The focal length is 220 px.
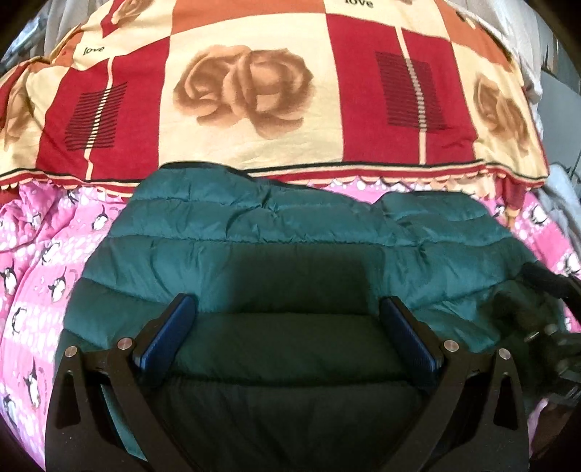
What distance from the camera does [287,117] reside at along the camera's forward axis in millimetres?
273

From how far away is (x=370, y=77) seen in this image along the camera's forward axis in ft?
0.845

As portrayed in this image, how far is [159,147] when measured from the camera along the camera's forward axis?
274 mm

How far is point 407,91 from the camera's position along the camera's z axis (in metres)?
0.262

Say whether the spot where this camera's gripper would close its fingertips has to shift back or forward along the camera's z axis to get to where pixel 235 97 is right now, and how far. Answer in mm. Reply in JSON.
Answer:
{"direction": "forward", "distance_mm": 133}

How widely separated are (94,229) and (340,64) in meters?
0.452

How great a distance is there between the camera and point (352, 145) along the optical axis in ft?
0.949

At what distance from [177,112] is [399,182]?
356mm

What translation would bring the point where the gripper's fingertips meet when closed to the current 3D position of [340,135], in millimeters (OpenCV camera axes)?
(73, -177, 154)

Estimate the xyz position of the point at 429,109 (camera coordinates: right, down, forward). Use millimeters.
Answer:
(232, -211, 269)

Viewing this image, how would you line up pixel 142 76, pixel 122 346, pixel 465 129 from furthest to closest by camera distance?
1. pixel 465 129
2. pixel 142 76
3. pixel 122 346

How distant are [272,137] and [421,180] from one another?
246 mm

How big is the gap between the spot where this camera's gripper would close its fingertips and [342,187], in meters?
0.229

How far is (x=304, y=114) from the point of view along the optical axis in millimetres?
272

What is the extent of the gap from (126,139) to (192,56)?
0.555 feet

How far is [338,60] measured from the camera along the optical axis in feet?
0.816

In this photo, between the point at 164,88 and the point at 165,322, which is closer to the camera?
the point at 165,322

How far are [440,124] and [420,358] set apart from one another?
376mm

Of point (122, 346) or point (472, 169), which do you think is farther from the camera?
point (472, 169)

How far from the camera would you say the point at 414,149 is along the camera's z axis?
294mm

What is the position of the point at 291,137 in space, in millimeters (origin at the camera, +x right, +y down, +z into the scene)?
(4, -137, 282)

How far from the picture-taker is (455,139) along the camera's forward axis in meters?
0.281

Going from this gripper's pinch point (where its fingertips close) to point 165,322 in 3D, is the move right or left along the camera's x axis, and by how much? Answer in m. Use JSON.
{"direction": "left", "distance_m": 0.051}

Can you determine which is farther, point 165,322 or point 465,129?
point 465,129

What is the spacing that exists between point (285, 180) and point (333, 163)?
0.239 feet

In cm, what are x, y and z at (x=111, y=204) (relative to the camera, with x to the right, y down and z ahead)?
(-28.9, -5.5, 28.1)

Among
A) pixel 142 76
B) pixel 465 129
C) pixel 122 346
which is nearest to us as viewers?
pixel 122 346
